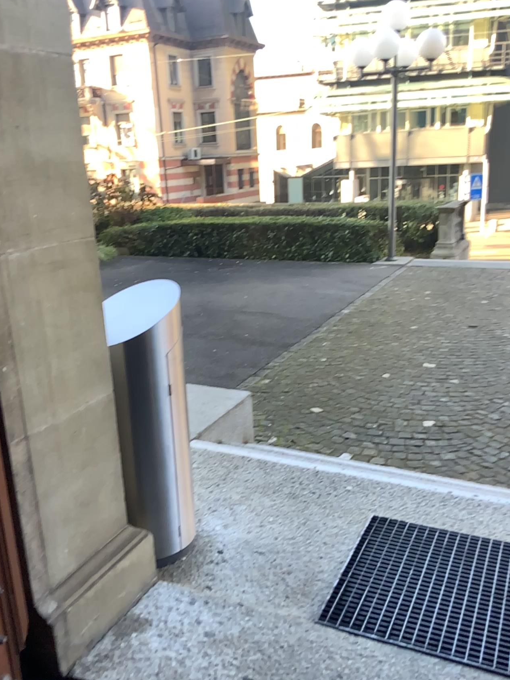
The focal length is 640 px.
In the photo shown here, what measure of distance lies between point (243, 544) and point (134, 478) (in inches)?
22.3

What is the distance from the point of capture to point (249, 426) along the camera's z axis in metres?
4.59

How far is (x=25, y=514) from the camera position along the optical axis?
1830 mm

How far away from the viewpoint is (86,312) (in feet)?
6.62

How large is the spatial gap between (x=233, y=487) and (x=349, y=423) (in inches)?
74.1

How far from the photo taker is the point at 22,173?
1.71 meters

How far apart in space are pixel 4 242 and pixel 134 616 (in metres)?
1.32

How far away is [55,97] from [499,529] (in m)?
2.28

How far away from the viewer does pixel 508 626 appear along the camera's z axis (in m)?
2.05

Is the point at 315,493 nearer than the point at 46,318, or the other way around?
the point at 46,318

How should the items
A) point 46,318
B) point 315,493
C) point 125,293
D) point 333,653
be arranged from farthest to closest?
1. point 315,493
2. point 125,293
3. point 333,653
4. point 46,318

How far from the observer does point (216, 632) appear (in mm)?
2100

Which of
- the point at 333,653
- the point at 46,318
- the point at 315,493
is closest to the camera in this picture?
the point at 46,318

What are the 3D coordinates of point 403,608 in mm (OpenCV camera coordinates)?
(498, 901, 2159)

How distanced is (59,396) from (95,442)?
0.90ft

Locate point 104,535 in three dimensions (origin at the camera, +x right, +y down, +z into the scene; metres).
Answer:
(-0.52, 0.67, 2.22)

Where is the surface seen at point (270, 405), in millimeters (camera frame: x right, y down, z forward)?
(119, 512, 5000)

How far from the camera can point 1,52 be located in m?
1.61

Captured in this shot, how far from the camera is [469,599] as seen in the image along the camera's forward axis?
2185 millimetres

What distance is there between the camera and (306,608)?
86.7 inches

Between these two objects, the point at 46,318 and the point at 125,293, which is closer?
the point at 46,318

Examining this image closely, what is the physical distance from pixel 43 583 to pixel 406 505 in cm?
160
